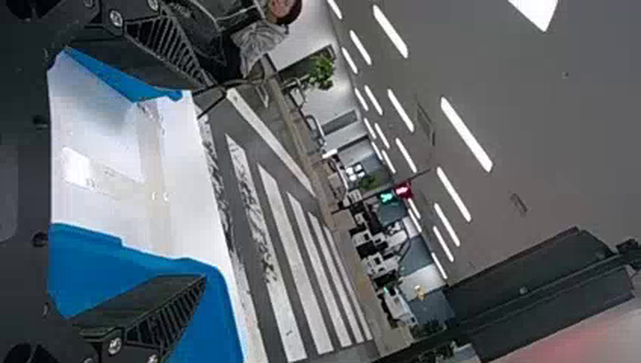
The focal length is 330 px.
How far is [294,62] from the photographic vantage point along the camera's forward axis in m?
8.282

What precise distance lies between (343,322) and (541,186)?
9.211 feet

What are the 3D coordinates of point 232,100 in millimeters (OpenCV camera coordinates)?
(-1221, -1037, 4279)

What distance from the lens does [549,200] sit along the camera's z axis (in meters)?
3.393

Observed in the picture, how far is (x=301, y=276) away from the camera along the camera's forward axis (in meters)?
3.511

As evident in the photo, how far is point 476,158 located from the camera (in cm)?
467.5

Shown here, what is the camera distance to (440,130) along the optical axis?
554.1 cm

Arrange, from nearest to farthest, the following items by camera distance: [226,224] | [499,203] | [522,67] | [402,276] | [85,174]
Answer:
[85,174], [226,224], [522,67], [499,203], [402,276]

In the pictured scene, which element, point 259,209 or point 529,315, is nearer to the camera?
point 529,315

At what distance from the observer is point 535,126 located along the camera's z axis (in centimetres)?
304.8

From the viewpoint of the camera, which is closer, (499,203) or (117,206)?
(117,206)

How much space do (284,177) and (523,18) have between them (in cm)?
357.6

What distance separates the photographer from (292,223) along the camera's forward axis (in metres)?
4.205

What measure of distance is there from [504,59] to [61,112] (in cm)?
346.3

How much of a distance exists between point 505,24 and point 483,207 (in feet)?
10.949

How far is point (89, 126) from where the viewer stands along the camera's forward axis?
43.5cm

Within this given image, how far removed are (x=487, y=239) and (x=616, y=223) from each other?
11.189 feet

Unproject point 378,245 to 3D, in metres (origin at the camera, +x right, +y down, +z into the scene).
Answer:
(1.519, 1.886, 9.414)

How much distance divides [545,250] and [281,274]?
2138mm

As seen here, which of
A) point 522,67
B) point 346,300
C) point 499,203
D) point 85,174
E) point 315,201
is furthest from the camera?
point 315,201

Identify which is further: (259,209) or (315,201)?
(315,201)

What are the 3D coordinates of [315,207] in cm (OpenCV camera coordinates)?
(-20.5, 55.0, 647.5)

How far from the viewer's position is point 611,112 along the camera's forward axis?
2.188 meters
